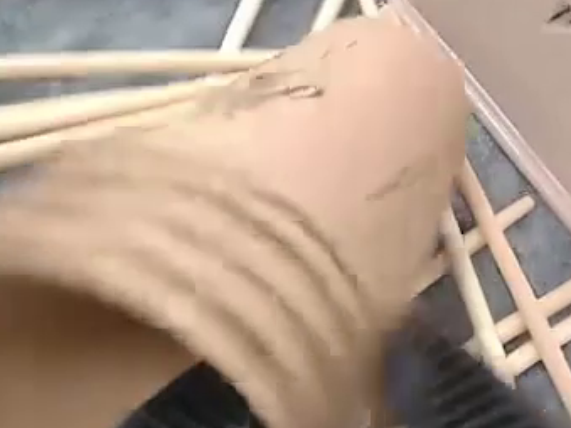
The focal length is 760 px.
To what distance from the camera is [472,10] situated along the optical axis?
0.225m

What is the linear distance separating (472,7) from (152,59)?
0.095 m

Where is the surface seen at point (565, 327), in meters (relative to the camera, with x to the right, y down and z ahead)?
(0.078, 0.032, 0.205)

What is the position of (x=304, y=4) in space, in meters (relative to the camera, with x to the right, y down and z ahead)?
(0.006, -0.065, 0.236)

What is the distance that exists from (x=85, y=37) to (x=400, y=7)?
0.098 m

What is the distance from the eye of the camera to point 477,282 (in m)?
0.206

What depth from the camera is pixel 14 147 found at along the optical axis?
19.5cm

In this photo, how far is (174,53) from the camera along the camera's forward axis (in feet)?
0.706

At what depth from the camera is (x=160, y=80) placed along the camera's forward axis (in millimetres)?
213

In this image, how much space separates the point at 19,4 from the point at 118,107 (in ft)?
0.134

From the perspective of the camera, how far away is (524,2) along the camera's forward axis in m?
0.208

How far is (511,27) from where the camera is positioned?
21.6 centimetres

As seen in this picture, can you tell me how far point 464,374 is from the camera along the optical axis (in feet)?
0.356

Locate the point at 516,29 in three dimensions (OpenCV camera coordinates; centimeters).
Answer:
(6.7, -5.4, 21.4)

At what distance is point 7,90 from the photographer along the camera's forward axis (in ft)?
0.663

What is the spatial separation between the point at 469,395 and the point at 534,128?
14.1 cm
